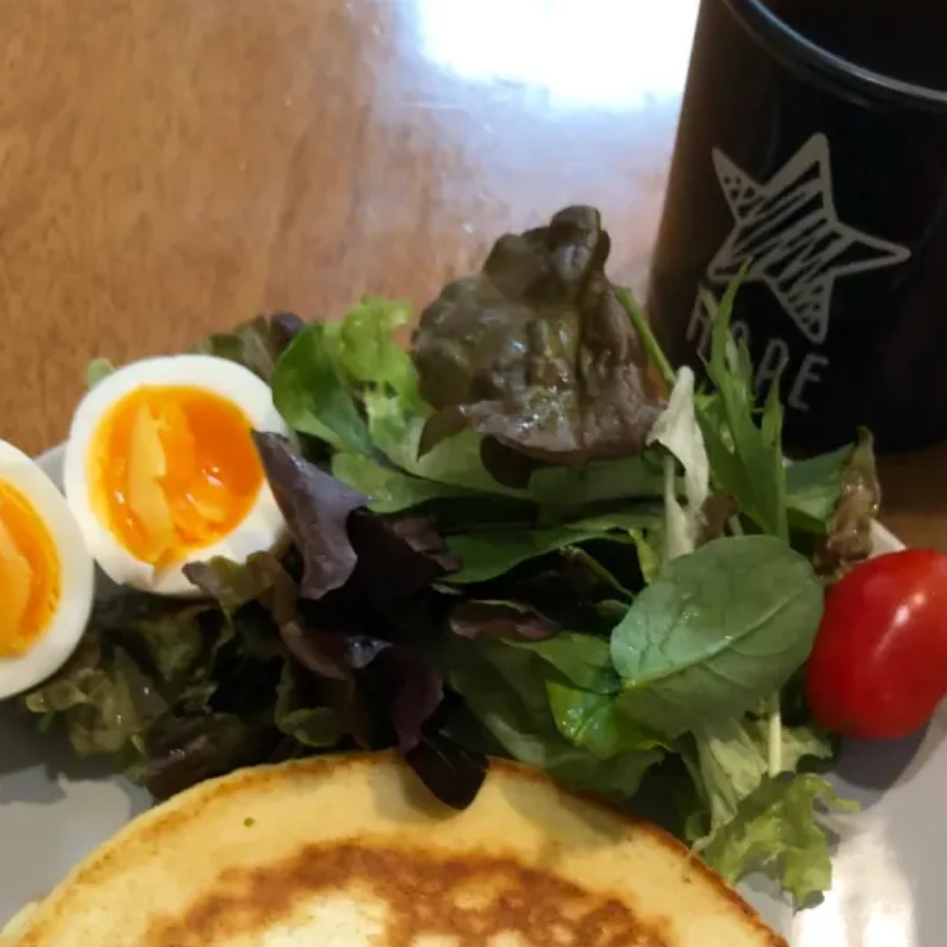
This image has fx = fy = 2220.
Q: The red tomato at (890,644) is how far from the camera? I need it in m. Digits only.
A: 0.356
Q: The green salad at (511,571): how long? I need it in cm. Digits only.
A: 12.6
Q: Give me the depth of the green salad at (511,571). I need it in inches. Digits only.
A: 14.4
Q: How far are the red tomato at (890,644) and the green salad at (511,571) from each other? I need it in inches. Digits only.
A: 2.5
